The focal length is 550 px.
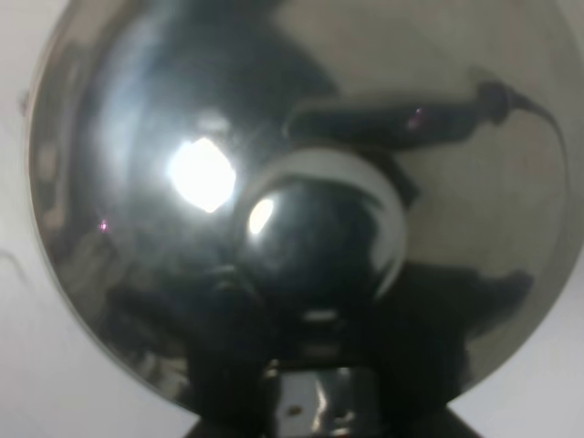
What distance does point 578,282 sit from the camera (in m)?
0.224

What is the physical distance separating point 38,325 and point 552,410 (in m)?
0.215

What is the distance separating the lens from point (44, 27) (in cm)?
20.7

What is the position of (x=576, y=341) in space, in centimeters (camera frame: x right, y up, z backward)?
(11.7, -4.9, -22.8)

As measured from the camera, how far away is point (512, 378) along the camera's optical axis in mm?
230

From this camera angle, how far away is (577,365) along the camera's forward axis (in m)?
0.229

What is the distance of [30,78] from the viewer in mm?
210

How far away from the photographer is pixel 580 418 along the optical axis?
232 mm

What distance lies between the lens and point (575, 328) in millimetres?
227

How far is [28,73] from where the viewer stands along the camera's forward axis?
210 millimetres

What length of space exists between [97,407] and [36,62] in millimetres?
139

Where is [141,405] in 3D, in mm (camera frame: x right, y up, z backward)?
(-61, -76, -230)

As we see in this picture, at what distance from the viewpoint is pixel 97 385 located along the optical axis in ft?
0.749

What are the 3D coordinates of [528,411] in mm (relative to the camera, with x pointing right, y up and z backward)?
(100, -79, -232)

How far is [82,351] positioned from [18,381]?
1.16 inches

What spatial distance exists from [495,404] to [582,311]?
52mm

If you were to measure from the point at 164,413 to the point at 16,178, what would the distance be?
0.367 ft

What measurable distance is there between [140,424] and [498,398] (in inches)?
5.89
